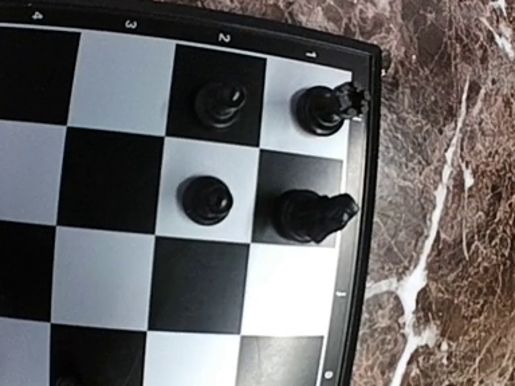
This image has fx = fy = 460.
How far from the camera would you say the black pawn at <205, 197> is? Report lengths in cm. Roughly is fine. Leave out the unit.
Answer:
14
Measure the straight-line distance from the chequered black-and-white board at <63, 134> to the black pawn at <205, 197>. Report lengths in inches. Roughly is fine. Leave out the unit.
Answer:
2
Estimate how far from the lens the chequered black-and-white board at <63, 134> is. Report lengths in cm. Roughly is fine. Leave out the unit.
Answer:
14
